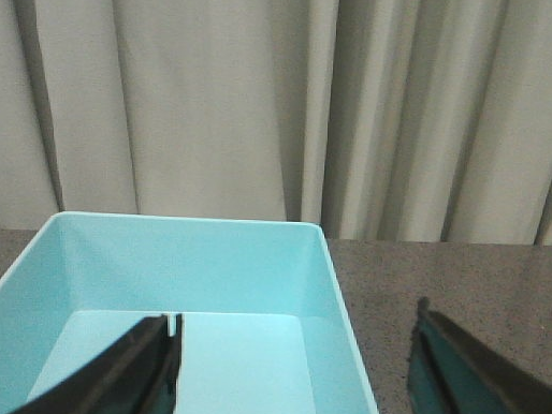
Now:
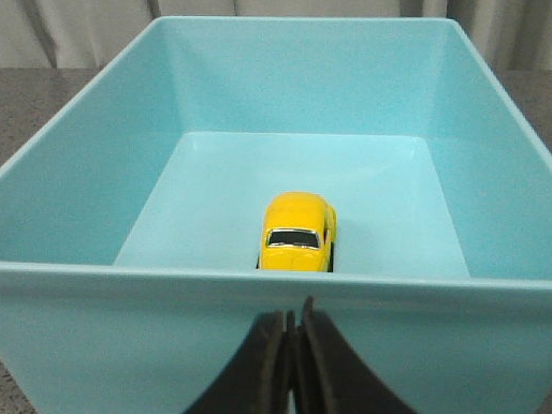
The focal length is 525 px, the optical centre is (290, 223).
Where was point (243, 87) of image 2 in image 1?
[134, 272]
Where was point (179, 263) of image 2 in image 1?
out of view
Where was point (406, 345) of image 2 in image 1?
out of view
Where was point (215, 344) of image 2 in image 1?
out of view
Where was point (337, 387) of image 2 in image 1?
on the gripper
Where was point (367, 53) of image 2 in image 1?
[247, 248]
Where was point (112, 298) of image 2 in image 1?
out of view
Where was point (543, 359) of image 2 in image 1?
out of view
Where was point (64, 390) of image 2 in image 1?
out of view
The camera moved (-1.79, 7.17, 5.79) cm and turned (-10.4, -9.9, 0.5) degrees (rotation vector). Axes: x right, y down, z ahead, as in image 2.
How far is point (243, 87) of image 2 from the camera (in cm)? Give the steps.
In image 1: (134, 272)
Lens distortion: small
Without the rotation = (134, 272) rotated by (10.4, 9.9, -0.5) degrees = (229, 177)
Parallax in y = 177 − 87 = 90 px
Pixels from centre = 177 − 223 = -46 px
Depth = (focal length × move down − pixels from centre × move ahead) ÷ parallax = (525 × 7.17 − (-46) × 5.79) ÷ 90 = (3764.25 − (-266.34)) ÷ 90 = 4030.59 ÷ 90 = 44.8 cm
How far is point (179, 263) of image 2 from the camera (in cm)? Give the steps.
In image 1: out of view, so can't triangulate
Depth by eye ≈ 33.2 cm
